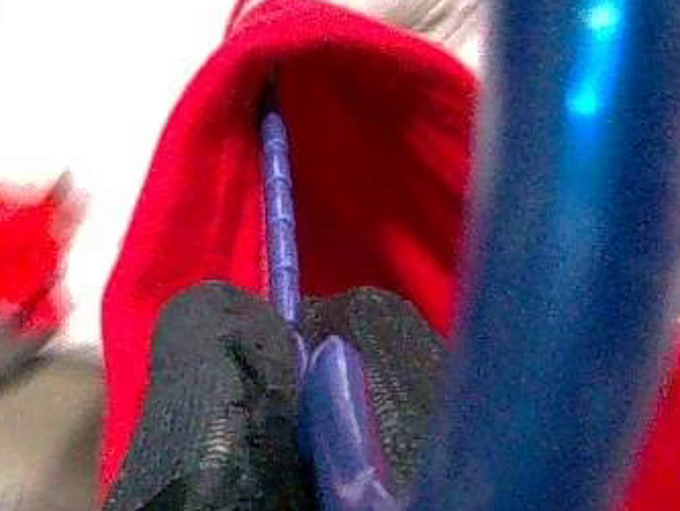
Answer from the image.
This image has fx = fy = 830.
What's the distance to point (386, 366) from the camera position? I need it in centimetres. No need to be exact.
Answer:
7 centimetres
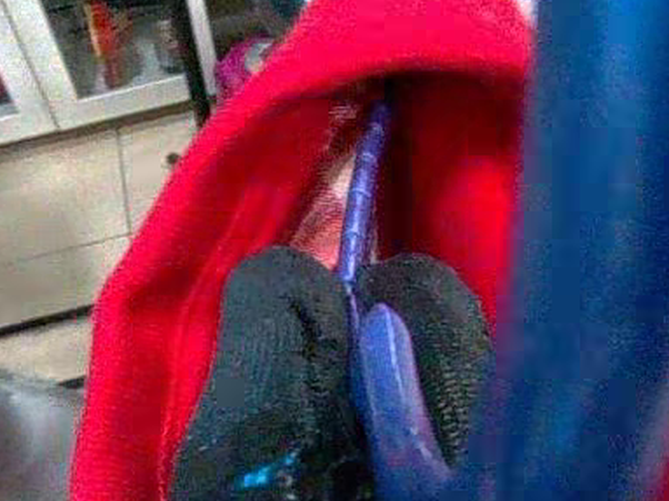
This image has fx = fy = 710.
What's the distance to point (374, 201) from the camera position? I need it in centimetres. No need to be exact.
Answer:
11 centimetres
